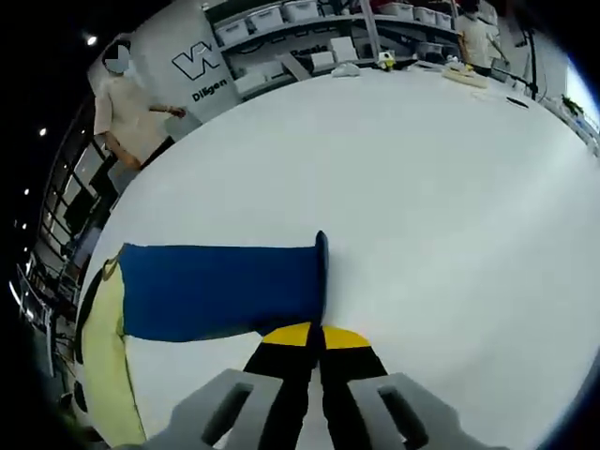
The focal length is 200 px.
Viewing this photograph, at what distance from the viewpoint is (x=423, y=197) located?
0.16m

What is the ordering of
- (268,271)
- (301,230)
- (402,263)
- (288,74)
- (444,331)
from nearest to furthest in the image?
(444,331) < (402,263) < (268,271) < (301,230) < (288,74)

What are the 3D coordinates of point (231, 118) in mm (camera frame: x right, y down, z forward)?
(-286, -413, 573)

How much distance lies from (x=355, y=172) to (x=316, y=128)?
0.15m

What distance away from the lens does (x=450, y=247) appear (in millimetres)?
122

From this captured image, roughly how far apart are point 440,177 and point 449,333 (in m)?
0.15

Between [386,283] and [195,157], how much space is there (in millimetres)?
505

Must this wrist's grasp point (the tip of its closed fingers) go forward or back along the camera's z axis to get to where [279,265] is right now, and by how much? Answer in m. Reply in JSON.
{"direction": "forward", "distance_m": 0.024}

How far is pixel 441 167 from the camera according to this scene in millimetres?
172

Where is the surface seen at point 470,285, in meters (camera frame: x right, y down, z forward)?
(0.111, 0.036, 0.101)

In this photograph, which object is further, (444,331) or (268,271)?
(268,271)

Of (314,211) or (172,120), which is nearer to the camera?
(314,211)

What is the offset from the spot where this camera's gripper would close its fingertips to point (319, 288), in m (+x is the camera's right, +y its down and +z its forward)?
(-0.006, -0.019, 0.002)

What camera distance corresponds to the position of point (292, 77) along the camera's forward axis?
4.637 feet

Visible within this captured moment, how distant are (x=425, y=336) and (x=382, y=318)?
0.03 metres

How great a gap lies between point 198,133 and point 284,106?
0.44 meters

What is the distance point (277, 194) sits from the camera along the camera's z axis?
211 millimetres

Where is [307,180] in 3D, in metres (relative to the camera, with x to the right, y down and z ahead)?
(-0.005, -0.059, 0.212)

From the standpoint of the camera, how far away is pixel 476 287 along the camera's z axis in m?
0.10

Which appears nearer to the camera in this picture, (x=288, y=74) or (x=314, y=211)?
(x=314, y=211)

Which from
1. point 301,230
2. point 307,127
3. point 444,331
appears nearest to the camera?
point 444,331

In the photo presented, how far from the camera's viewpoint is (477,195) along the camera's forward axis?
0.14 metres

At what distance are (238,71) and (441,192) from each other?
2.23 metres

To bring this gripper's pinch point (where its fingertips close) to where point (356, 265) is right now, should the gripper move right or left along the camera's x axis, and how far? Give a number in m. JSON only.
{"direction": "right", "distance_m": 0.021}

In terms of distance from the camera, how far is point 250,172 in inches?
10.27

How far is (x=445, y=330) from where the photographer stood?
9.2 cm

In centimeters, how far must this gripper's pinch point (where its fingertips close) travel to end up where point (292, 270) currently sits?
4.2
